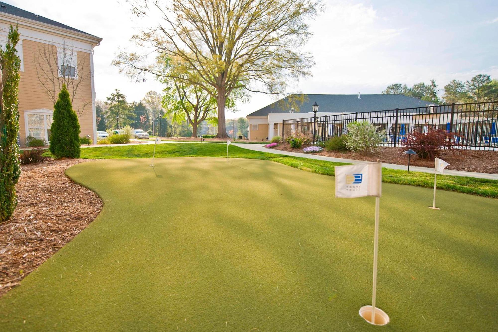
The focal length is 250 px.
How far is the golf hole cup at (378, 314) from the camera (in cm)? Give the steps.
Edge pixels: (359, 309), (388, 322)
Physical size ~ 21.5 cm
Size in the image = sqrt((388 - 359)**2 + (322 - 309)**2) = 32 px
Distance from the camera = focal length * physical size / size in the image = 250 * 21.5 / 32 = 168.0 cm
